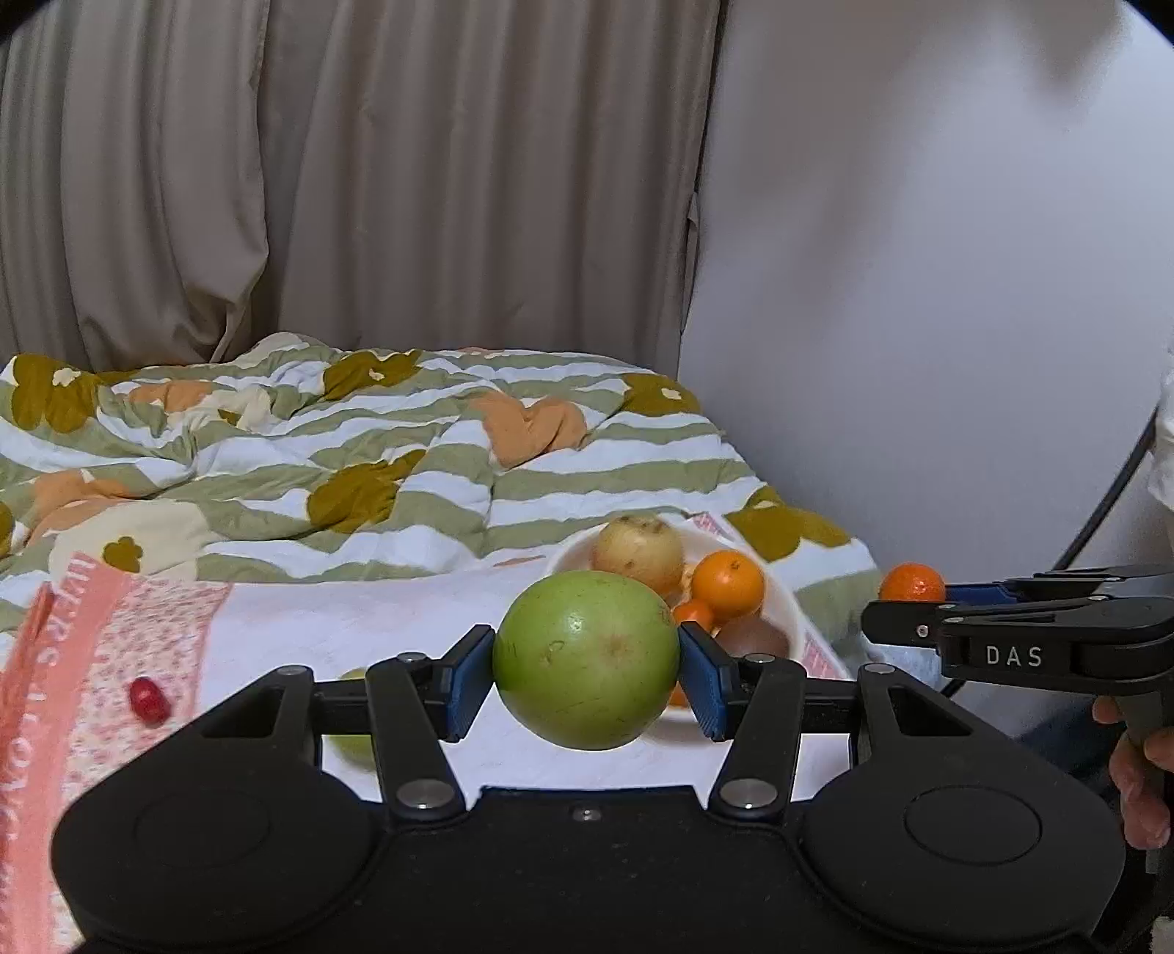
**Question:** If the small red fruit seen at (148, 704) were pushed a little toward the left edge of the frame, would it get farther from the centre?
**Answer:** yes

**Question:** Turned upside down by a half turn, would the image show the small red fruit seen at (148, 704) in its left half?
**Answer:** no

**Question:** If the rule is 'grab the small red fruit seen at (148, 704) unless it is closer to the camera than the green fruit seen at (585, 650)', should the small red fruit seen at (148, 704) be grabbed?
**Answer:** yes

